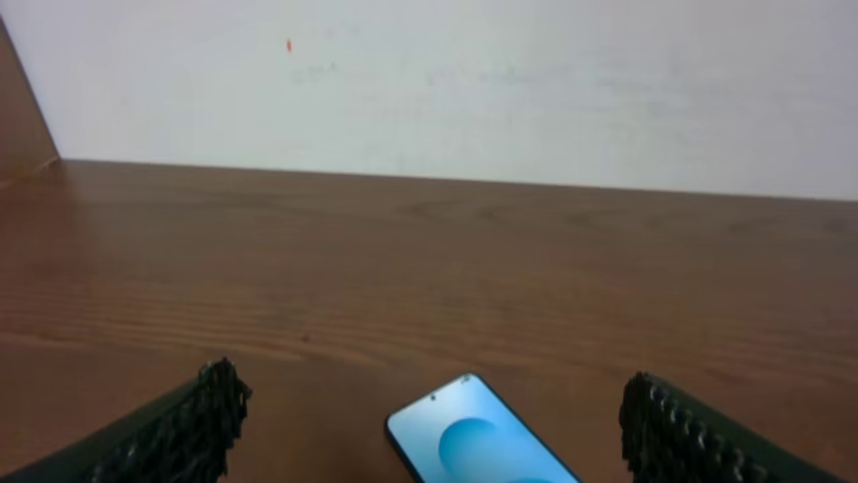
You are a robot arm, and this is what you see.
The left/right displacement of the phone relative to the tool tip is 19 mm right.
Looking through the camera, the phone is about 258 mm away.
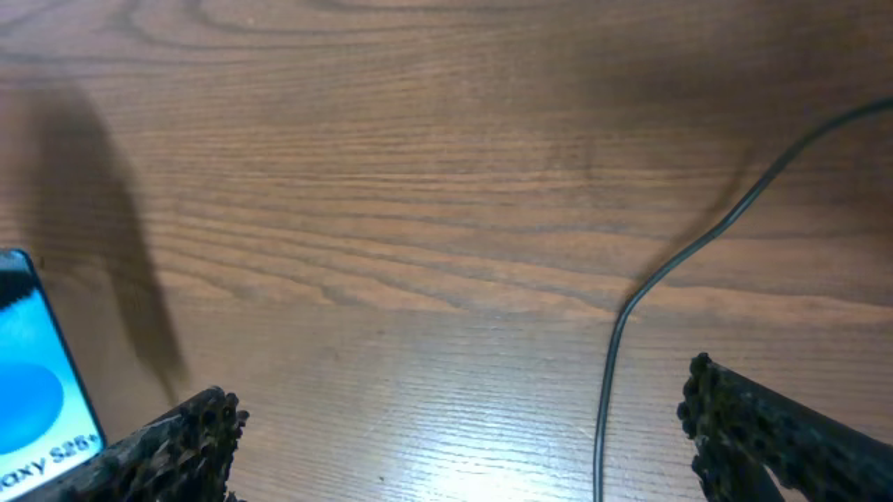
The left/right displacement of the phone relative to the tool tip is 246 mm left.
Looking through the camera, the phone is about 281 mm away.
